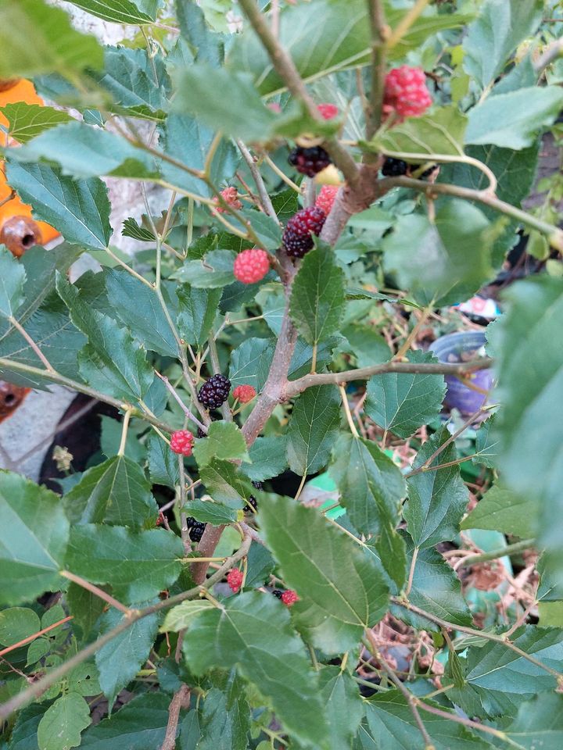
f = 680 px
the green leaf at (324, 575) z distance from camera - 335 mm.
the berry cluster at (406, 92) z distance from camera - 257 mm.
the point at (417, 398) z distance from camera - 472 mm.
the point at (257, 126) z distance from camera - 227 mm.
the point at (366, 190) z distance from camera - 292 mm.
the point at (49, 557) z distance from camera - 324 mm.
